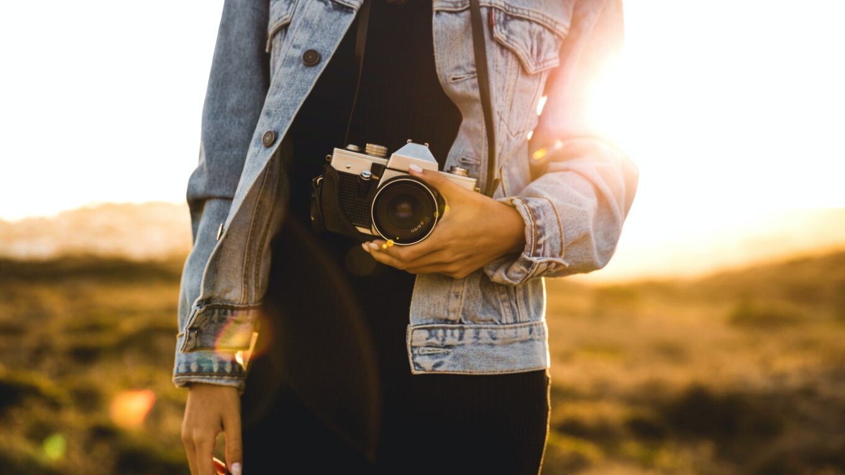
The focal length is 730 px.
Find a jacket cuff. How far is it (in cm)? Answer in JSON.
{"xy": [535, 243], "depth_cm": 62.5}
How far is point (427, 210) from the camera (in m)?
0.609
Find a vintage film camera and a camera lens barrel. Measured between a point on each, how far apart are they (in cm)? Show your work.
Vintage film camera: at (380, 193), depth ≈ 62.8 cm
Camera lens barrel: at (405, 210), depth ≈ 61.9 cm
Gap across the image ≈ 2.6 cm
Depth gap = 62.8 - 61.9 = 0.9 cm
Distance = √(gap across the image² + depth gap²) = √(2.6² + 0.9²) = 2.8 cm
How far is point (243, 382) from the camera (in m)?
0.680
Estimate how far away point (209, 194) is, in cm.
70.6
